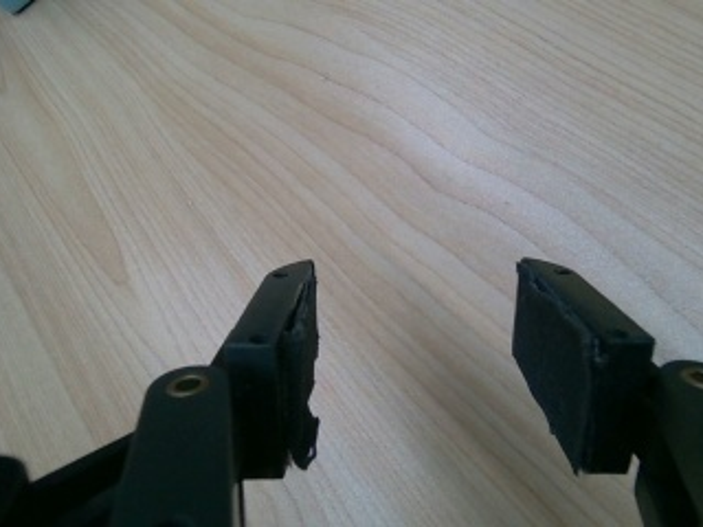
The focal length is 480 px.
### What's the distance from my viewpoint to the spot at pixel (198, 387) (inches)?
2.7 inches

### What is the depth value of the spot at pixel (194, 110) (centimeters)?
20.5 centimeters

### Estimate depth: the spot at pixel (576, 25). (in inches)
6.8 inches

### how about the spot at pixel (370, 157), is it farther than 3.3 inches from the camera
yep

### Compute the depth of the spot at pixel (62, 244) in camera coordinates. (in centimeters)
19.9 centimeters

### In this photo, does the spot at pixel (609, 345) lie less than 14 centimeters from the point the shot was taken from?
yep

